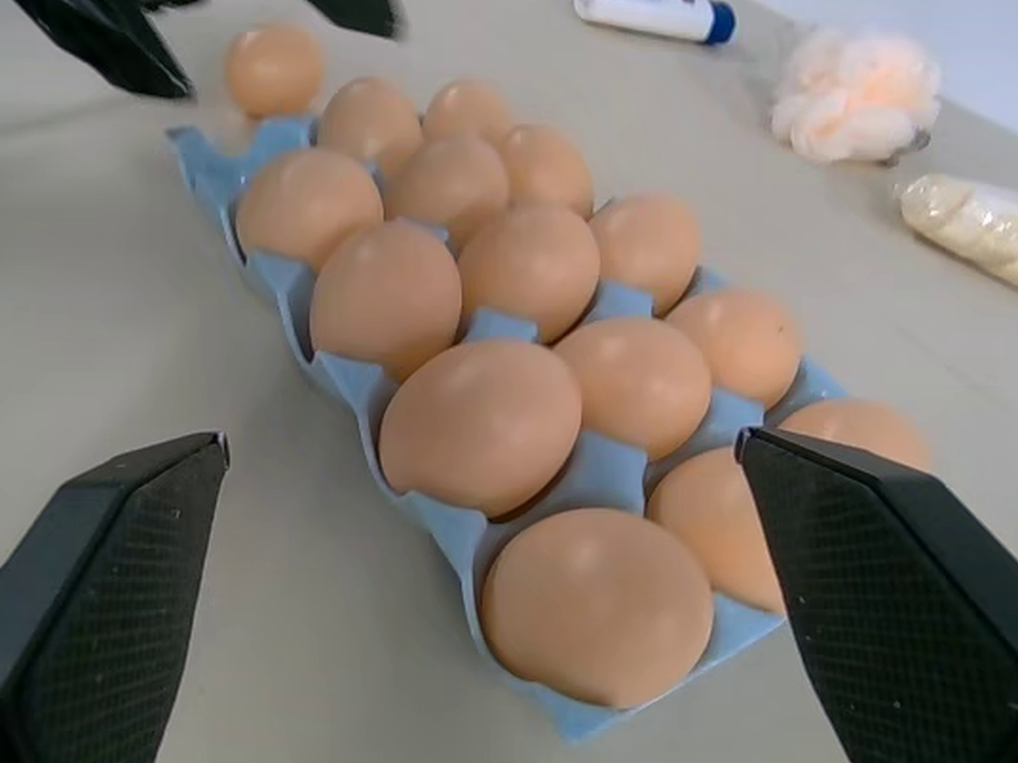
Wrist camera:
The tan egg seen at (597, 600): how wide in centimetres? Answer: I'd estimate 4.7 cm.
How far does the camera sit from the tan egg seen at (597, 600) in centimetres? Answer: 15.3 cm from the camera.
